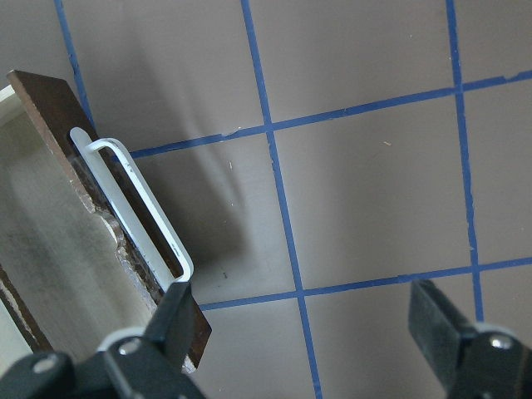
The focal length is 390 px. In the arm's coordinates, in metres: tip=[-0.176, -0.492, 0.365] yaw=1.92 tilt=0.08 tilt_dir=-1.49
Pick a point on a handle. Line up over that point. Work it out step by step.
Handle: at (87, 147)
Spot straight below the gripper: (309, 177)
Error right in the image ≈ -0.206 m
Error up in the image ≈ 0.051 m
Image right, in the arm's axes = (cos(yaw), sin(yaw)) = (cos(1.92), sin(1.92)) = (-0.342, 0.940)
Image up, in the arm's axes = (-sin(yaw), cos(yaw)) = (-0.940, -0.342)
Move = error right × image right + error up × image up = -0.206 × (-0.342, 0.940) + 0.051 × (-0.940, -0.342) = (0.023, -0.211) m
Goal = tip + move = (-0.176, -0.492) + (0.023, -0.211) = (-0.153, -0.703) m
Length of the move = √(0.023² + (-0.211)²) = 0.212 m
Lined up to begin with (within 0.02 m)? 0.212 ≥ 0.02, so no
